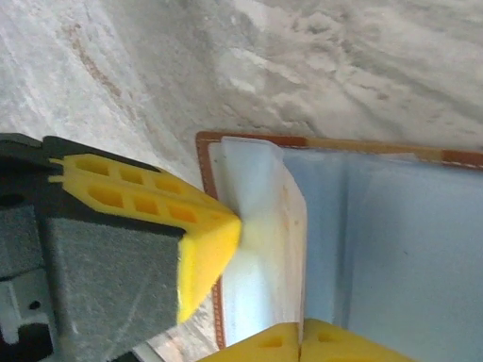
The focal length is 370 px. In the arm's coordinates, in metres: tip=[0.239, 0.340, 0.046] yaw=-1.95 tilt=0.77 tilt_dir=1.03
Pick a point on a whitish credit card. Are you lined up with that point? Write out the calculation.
Whitish credit card: at (292, 242)
Going straight down, the gripper lands at: (361, 294)
Gap right in the picture: about -0.022 m
Gap up in the picture: about 0.014 m
Picture right, in the arm's axes = (cos(yaw), sin(yaw)) = (cos(-1.95), sin(-1.95)) = (-0.370, -0.929)
Picture up, in the arm's axes = (-sin(yaw), cos(yaw)) = (0.929, -0.370)
Move = gap right * picture right + gap up * picture up = -0.022 * (-0.370, -0.929) + 0.014 * (0.929, -0.370) = (0.021, 0.015) m
Goal = tip + move = (0.239, 0.340) + (0.021, 0.015) = (0.260, 0.355) m
Length of the move = sqrt(0.021^2 + 0.015^2) = 0.026 m
Lined up (within 0.02 m)? 0.026 >= 0.02, so no
